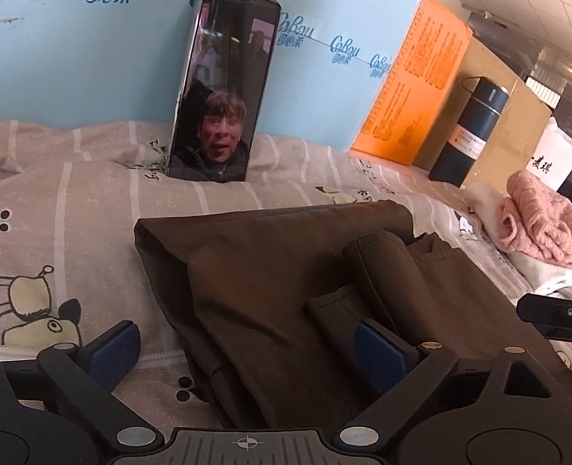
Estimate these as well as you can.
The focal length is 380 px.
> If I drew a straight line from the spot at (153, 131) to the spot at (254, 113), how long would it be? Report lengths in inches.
3.2 in
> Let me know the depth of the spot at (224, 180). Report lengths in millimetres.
292 mm
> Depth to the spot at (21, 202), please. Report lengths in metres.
0.166 m
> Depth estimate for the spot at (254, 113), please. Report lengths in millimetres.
290 mm
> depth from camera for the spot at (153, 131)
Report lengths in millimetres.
268 mm
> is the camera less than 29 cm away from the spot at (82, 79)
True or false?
True
